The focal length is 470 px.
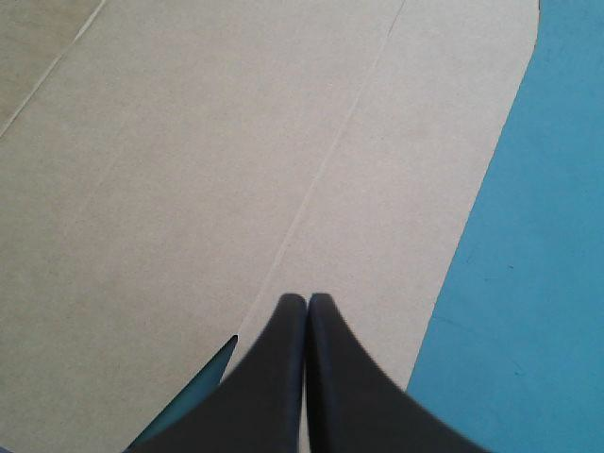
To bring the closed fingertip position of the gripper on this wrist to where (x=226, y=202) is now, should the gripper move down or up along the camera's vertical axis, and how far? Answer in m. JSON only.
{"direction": "up", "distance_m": 0.034}

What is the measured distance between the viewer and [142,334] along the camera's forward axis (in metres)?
0.27

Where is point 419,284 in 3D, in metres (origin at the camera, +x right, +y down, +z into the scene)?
(0.074, 0.050, 0.293)

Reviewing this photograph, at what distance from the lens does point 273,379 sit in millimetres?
79

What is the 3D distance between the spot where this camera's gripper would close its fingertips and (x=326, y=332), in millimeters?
27

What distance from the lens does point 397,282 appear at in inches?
11.48

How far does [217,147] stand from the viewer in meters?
0.30

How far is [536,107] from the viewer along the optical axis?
33.4cm

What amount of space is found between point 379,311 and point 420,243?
0.171ft

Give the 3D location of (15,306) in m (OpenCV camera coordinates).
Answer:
(-0.161, 0.057, 0.266)

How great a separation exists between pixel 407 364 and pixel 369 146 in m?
0.14

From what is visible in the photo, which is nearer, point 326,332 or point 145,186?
point 326,332

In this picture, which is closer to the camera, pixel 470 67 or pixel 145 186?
pixel 145 186

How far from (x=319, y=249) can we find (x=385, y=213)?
0.05m

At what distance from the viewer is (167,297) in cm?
27.5

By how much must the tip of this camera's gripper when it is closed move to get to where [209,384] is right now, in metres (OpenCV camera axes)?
(-0.053, 0.070, 0.143)

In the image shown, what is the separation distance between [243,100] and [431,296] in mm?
177

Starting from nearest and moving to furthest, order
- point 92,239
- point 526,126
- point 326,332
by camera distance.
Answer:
point 326,332, point 92,239, point 526,126

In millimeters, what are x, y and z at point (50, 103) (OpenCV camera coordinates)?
(-160, -65, 300)

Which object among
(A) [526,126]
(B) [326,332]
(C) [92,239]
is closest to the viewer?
(B) [326,332]

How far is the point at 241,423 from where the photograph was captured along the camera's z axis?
0.215 ft

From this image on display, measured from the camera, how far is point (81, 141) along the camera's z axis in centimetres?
29.5

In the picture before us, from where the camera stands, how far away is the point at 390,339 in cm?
28.2

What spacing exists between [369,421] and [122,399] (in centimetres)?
23.3

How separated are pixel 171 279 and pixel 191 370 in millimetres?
53

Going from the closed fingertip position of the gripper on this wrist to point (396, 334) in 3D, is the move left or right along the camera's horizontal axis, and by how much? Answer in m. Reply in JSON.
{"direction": "right", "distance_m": 0.057}
